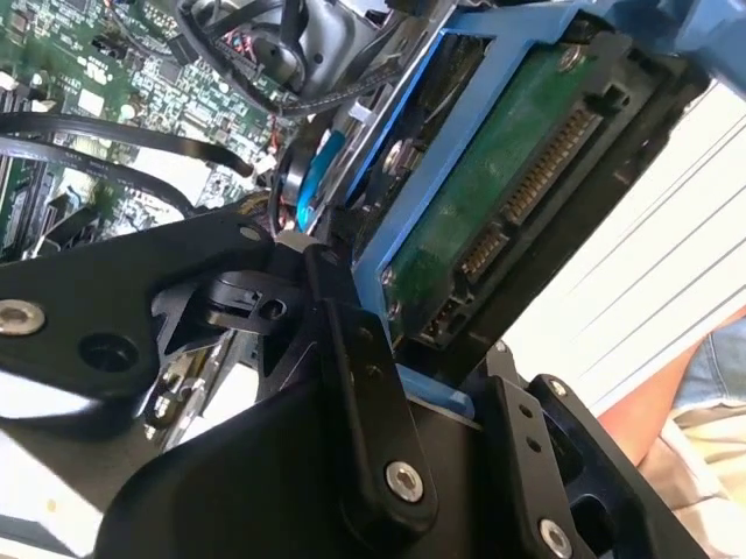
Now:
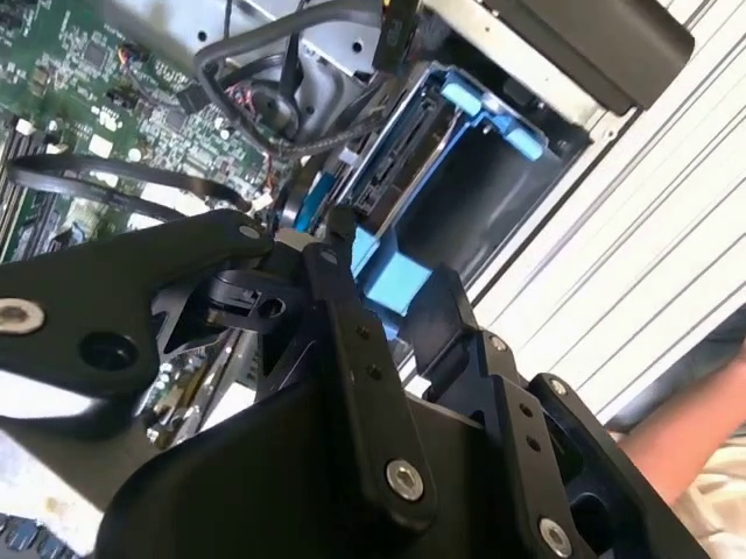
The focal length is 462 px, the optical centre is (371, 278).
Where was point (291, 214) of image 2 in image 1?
[297, 180]
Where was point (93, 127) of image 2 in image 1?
[81, 80]
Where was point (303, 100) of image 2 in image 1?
[310, 47]
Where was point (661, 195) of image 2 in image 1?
[708, 151]
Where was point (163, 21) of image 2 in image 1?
out of view
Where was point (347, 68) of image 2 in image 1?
[359, 7]
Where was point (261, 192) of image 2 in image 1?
[266, 152]
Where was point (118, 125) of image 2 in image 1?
[108, 77]
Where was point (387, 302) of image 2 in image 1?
hidden
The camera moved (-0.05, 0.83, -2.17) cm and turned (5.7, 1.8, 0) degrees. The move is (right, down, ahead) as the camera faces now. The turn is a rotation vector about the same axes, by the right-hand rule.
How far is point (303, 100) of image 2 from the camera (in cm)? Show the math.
In image 1: (310, 47)
Lens distortion: small
With the camera's turn undone = (310, 47) rotated by (-5.7, -1.8, 0) degrees = (298, 101)
Shift in x = 298 - 303 = -5 px, too small to triangulate
Estimated depth: about 31.5 cm
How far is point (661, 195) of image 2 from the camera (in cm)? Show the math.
In image 1: (708, 151)
Lens distortion: small
With the camera's turn undone = (708, 151) rotated by (-5.7, -1.8, 0) degrees = (679, 201)
Shift in x = 679 - 661 = 18 px
Pixels from centre = 679 - 371 = 308 px
Depth = (focal length * move right - pixels from centre * move ahead) / shift = (462 * (-0.05) - 308 * (-2.17)) / 18 = (-23.1 - (-668.36)) / 18 = 645.26 / 18 = 35.8 cm
